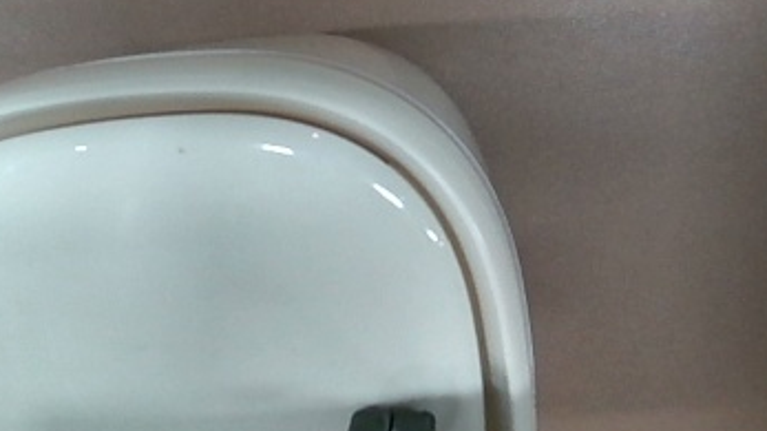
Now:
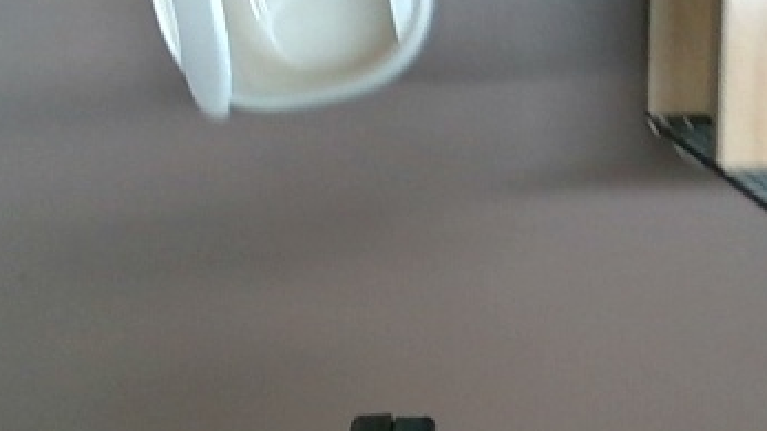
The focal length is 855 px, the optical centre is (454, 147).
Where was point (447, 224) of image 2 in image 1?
out of view
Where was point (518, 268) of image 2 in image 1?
out of view
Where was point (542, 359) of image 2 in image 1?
out of view
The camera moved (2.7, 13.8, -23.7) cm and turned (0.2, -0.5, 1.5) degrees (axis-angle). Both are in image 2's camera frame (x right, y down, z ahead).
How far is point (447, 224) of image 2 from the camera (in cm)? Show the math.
In image 1: out of view, so can't triangulate
Depth ~ 56.2 cm
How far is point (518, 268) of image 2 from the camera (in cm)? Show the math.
In image 1: out of view, so can't triangulate
Depth ~ 56.8 cm
